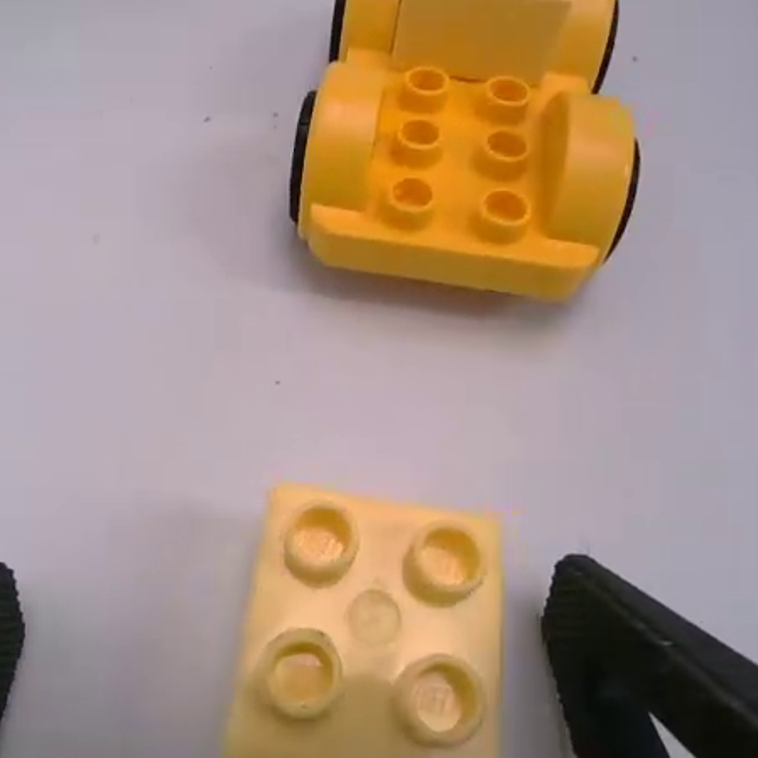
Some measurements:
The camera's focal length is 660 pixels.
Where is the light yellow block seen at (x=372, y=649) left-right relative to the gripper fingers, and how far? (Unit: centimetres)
Right: 1.0 cm.
